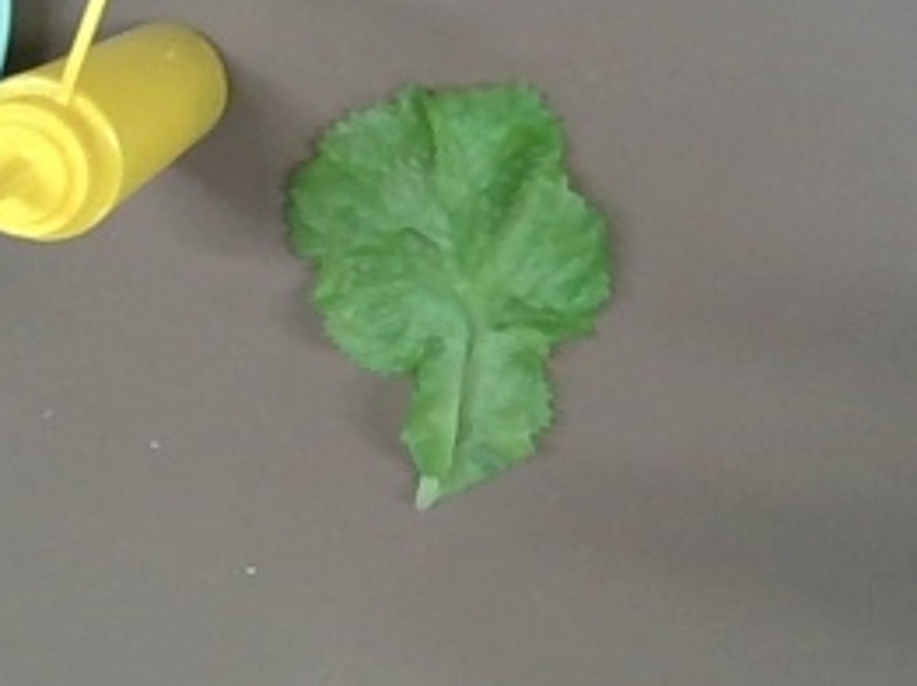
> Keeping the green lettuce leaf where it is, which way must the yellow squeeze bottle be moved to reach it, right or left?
Right
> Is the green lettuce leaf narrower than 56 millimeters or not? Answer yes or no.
No
